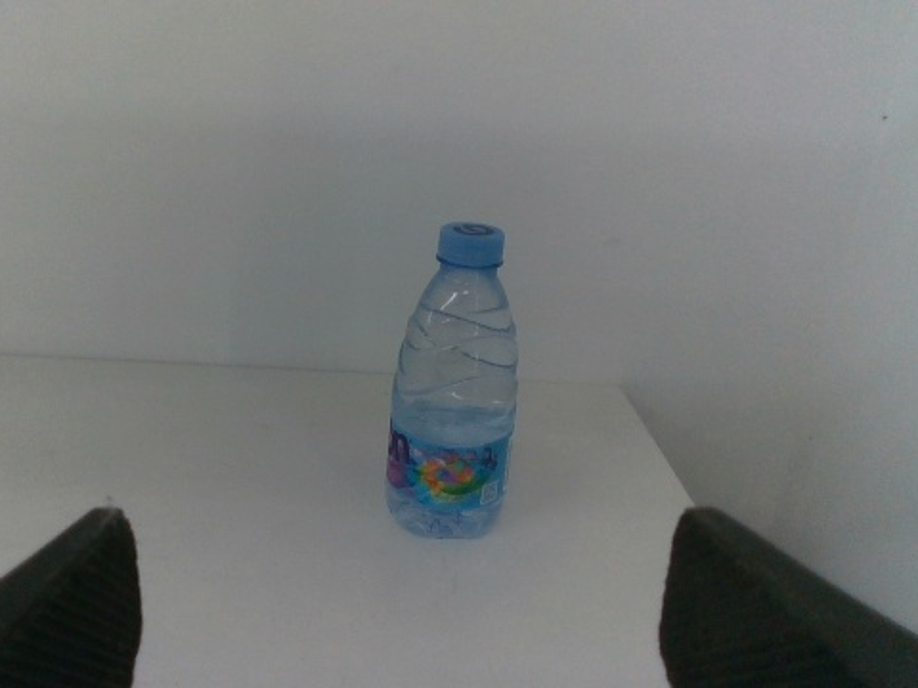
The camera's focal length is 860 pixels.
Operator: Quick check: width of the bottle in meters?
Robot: 0.063
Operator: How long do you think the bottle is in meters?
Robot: 0.165
